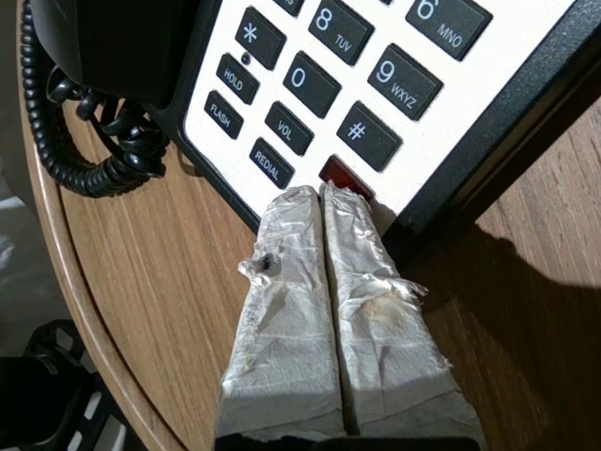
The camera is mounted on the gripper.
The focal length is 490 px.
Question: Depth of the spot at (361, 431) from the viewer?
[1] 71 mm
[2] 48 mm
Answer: 1

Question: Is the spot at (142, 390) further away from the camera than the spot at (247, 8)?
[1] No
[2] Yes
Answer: 2

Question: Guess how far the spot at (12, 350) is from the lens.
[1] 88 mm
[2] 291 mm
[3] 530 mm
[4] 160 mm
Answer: 3

